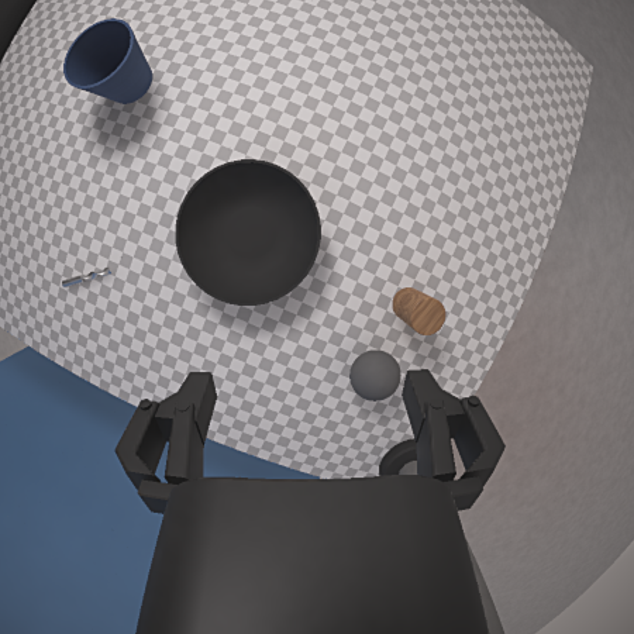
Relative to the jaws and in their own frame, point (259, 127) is 51mm left, 97mm up and 278mm forward.
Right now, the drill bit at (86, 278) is 338mm from the gripper tips.
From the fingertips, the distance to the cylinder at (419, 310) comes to 211mm.
